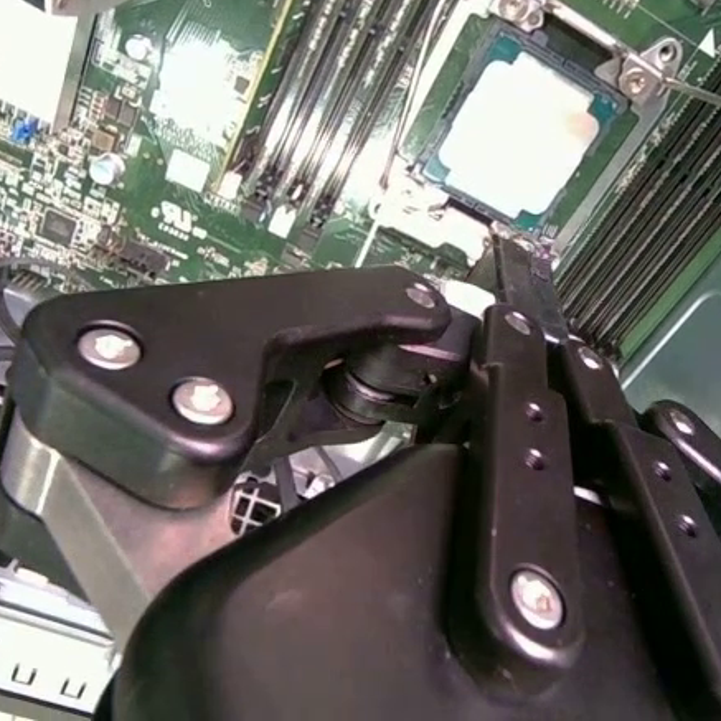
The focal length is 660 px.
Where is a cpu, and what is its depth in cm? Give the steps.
Pixel: (515, 131)
Opposite edges: (479, 200), (558, 74)
Apparent size = √((558 - 479)² + (200 - 74)²) = 149 px
Actual size ≈ 4.8 cm
Distance from the camera = focal length × actual size / apparent size = 660 × 4.8 / 149 = 21.3 cm
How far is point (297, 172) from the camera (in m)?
0.226
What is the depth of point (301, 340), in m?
0.090
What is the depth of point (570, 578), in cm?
6.6
